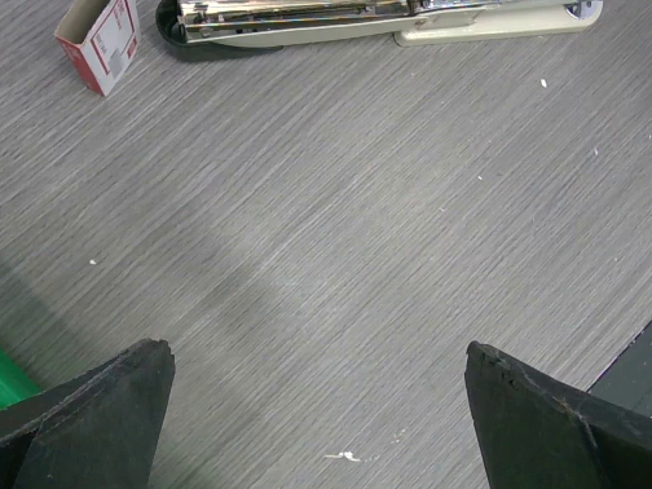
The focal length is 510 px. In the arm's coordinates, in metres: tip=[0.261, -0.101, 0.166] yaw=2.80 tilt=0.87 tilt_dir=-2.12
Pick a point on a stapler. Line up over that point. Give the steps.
Stapler: at (233, 25)
Going straight down, the gripper lands at: (255, 313)
Error right in the picture: about -0.014 m
Error up in the picture: about 0.151 m
Picture right, in the arm's axes = (cos(yaw), sin(yaw)) = (cos(2.80), sin(2.80)) = (-0.942, 0.335)
Picture up, in the arm's axes = (-sin(yaw), cos(yaw)) = (-0.335, -0.942)
Move = error right * picture right + error up * picture up = -0.014 * (-0.942, 0.335) + 0.151 * (-0.335, -0.942) = (-0.037, -0.147) m
Goal = tip + move = (0.261, -0.101) + (-0.037, -0.147) = (0.224, -0.248) m
Distance to move = sqrt((-0.037)^2 + (-0.147)^2) = 0.152 m
Lined up before the move (within 0.02 m)? 0.152 >= 0.02, so no
